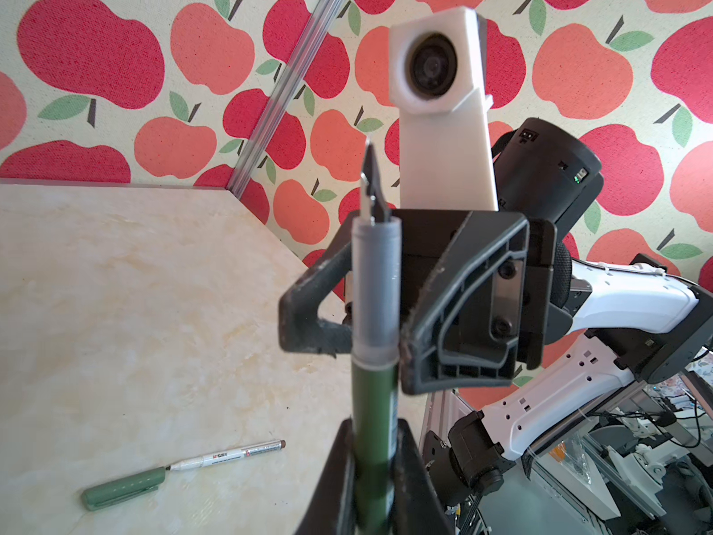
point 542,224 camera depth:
12.9cm
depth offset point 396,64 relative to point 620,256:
-47.6cm
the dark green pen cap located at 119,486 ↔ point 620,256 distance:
85.6cm
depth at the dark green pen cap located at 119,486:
27.8cm
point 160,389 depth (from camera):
36.3cm
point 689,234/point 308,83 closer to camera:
Point 689,234
